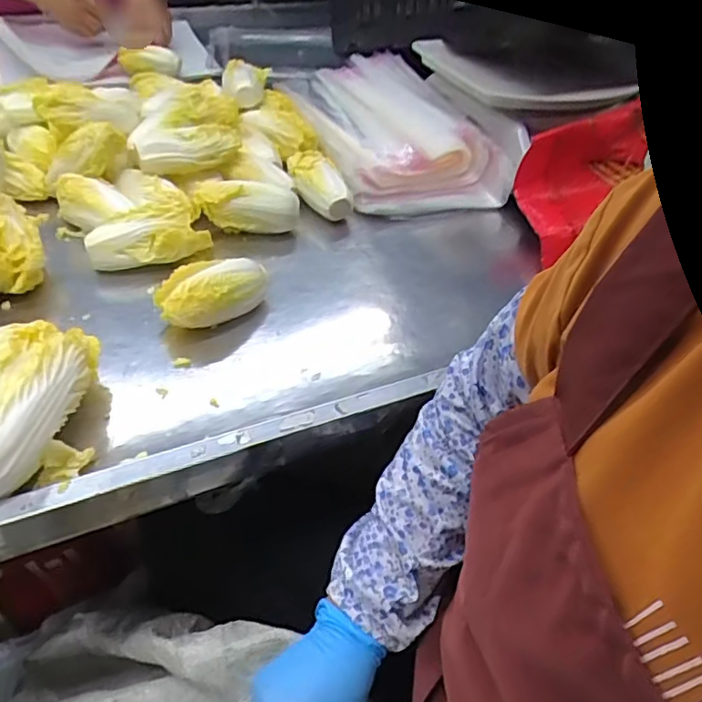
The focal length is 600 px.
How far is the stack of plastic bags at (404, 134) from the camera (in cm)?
88.2
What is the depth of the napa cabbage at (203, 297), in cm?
58.5
